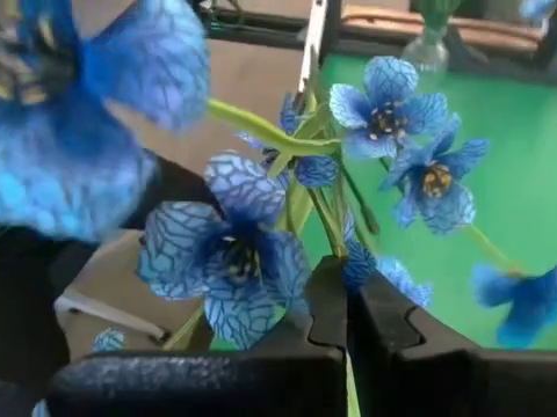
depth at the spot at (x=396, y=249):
41.3 cm
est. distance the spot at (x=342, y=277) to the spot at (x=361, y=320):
1.3 cm
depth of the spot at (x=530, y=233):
41.3 cm
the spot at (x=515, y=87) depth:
56.3 cm
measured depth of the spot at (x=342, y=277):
8.8 cm
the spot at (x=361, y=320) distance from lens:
7.8 cm
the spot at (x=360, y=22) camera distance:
66.5 cm
